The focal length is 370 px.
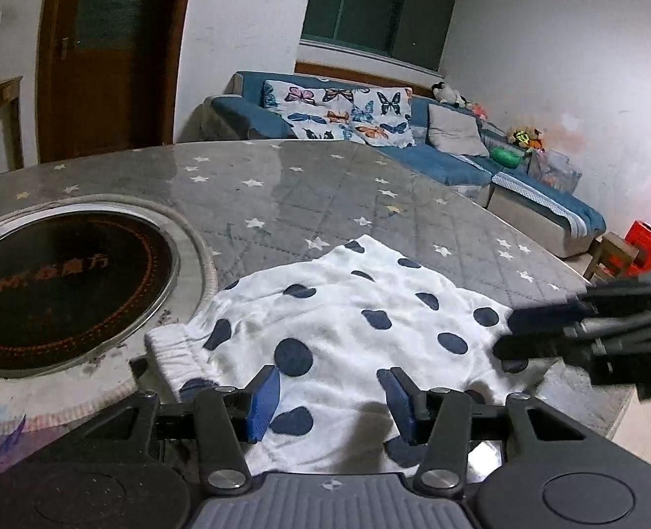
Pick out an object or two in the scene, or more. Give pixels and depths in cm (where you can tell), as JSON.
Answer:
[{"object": "round black hob", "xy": [56, 280], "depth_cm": 24.3}, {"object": "starred table", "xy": [282, 196], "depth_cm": 43.9}, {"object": "garment", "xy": [346, 314]}]

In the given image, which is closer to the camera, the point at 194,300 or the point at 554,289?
the point at 194,300

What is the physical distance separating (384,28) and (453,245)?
335.0 centimetres

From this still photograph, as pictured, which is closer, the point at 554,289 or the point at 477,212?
the point at 554,289

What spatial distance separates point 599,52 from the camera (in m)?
1.965

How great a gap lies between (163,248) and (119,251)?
0.137 ft

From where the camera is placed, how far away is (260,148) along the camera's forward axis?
61.0 cm

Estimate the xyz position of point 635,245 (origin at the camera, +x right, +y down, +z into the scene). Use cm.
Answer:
(221.2, -17.8, 193.7)

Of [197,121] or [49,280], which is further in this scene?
[197,121]

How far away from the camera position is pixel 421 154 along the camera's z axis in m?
2.430

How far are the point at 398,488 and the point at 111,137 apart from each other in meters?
2.425

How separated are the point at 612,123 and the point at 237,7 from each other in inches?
110.46

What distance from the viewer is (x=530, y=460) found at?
0.195ft

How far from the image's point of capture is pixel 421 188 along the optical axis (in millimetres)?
569

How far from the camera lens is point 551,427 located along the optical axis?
0.074m

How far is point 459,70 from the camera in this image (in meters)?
3.172

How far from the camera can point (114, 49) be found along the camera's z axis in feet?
5.277

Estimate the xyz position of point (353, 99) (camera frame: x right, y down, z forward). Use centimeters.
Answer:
(17.8, -110.2, 228.1)
